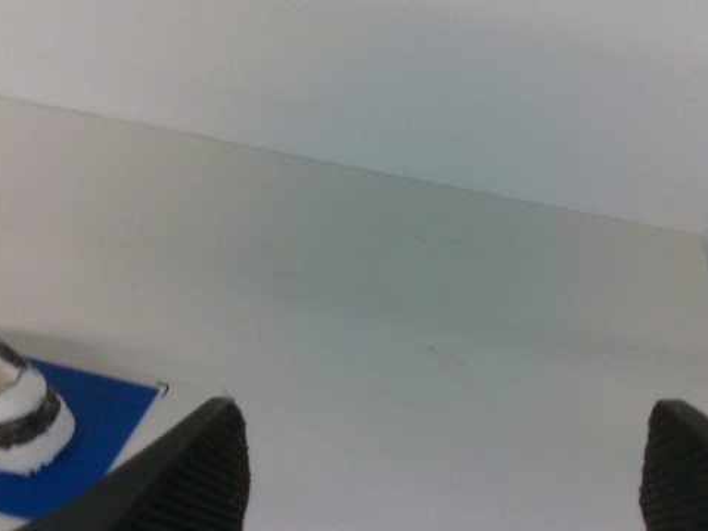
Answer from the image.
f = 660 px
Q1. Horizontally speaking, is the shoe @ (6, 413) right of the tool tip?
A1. no

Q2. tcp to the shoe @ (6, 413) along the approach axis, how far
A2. 20.9 centimetres

